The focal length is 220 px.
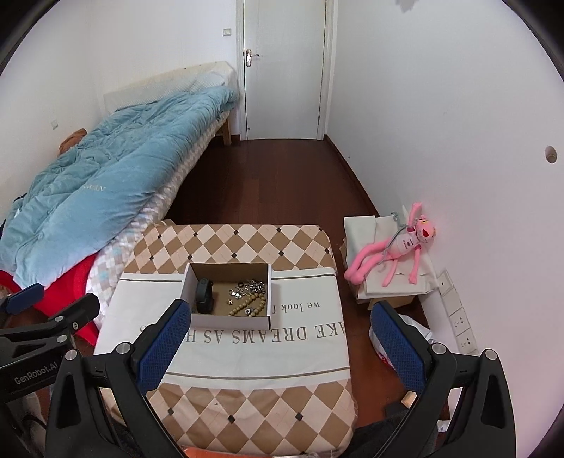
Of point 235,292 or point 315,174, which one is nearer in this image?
point 235,292

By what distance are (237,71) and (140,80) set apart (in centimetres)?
107.4

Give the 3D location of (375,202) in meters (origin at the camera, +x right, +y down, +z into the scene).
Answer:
(0.612, -0.236, 1.286)

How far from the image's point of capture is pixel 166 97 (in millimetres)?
1459

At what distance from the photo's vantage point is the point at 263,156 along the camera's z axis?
1.967 metres

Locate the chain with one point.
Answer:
(254, 285)

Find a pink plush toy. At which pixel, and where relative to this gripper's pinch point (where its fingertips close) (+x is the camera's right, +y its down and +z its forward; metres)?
[398, 243], offset (0.496, -0.020, 0.693)

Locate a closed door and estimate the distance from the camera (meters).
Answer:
(285, 69), 1.691 meters

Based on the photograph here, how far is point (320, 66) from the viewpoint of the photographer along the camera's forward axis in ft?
5.453

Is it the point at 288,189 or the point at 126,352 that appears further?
the point at 288,189

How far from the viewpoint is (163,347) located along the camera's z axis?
0.076 meters

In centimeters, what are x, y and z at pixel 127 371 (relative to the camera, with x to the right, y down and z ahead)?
(-5.3, 4.6, 5.1)

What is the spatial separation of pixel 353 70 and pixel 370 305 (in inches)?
65.74

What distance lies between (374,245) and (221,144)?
2018mm

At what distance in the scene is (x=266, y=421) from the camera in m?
0.284

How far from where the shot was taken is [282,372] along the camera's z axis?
354mm

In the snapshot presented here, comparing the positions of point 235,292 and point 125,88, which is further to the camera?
point 125,88

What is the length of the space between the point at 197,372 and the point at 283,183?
146.1 centimetres

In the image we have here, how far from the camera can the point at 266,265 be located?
449 millimetres

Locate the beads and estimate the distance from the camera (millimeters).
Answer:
(248,304), 453 millimeters

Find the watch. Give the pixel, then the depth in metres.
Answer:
(205, 295), 0.413 metres

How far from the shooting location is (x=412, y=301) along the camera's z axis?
860 mm
